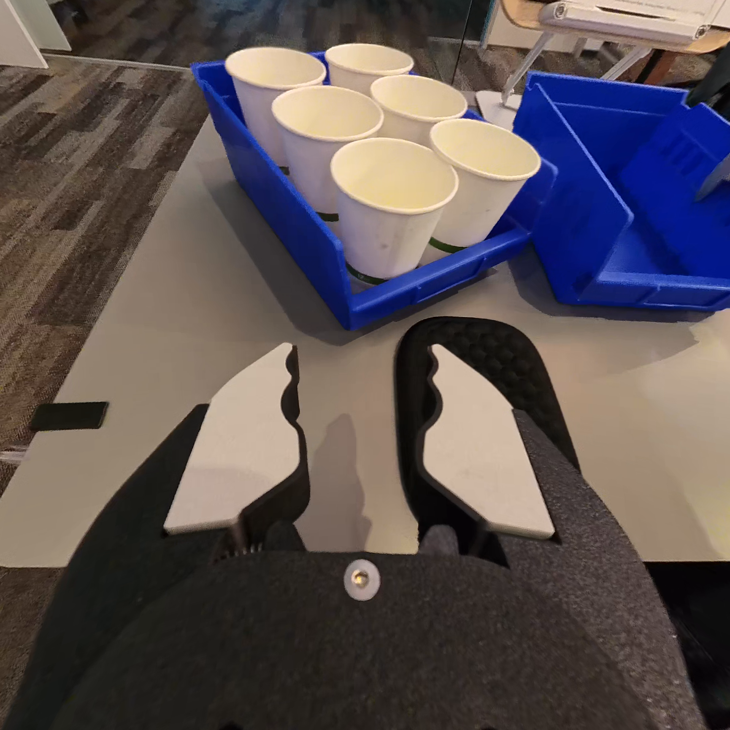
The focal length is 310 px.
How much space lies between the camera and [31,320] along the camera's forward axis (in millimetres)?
1073

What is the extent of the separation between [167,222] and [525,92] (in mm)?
439

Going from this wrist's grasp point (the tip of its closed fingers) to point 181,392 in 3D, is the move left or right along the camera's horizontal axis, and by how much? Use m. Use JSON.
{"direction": "left", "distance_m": 0.141}

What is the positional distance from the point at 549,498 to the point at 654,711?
31 mm

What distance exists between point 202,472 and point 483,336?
0.247 m

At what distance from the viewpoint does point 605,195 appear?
246mm

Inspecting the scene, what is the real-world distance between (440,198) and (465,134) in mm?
91

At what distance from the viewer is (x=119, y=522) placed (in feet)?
0.198

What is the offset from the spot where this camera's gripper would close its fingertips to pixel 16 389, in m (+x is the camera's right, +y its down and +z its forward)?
(-1.078, 0.082, 0.802)

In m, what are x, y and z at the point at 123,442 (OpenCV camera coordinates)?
(-0.168, 0.054, 0.214)

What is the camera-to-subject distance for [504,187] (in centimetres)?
22.9

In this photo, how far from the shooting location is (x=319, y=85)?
0.917 feet

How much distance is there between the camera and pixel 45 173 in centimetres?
148.6

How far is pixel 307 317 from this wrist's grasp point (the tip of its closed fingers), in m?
0.152

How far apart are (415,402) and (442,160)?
0.593 feet

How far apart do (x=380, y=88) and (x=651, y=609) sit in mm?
383

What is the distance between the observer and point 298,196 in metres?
0.205

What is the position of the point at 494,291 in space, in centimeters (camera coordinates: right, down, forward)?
(13.7, -7.7, 32.2)

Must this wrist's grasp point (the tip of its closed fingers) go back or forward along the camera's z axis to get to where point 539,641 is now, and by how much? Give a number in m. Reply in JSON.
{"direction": "back", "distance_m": 0.101}

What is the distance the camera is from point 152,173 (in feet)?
5.092

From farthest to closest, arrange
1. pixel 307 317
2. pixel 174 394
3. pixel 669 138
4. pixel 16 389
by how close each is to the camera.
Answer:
pixel 16 389
pixel 669 138
pixel 307 317
pixel 174 394

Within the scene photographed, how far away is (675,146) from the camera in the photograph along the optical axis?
1.261ft

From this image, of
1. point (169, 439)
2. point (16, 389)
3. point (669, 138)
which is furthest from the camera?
point (16, 389)

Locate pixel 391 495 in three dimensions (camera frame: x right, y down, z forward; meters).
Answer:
(0.018, 0.091, 0.213)

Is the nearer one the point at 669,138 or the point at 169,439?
the point at 169,439

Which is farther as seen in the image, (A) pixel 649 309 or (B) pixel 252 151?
(A) pixel 649 309

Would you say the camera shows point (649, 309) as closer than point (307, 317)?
No
